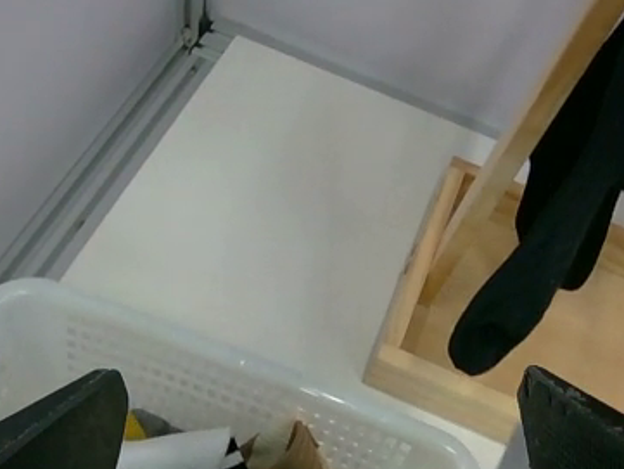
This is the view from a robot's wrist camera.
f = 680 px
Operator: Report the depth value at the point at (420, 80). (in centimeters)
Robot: 77.3
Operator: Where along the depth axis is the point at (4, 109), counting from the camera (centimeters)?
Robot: 53.5
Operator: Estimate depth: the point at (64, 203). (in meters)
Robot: 0.640
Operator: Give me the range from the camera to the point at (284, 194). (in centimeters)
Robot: 65.8
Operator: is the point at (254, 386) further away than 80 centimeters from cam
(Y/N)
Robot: N
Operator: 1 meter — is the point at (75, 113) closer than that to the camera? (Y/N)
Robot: Y
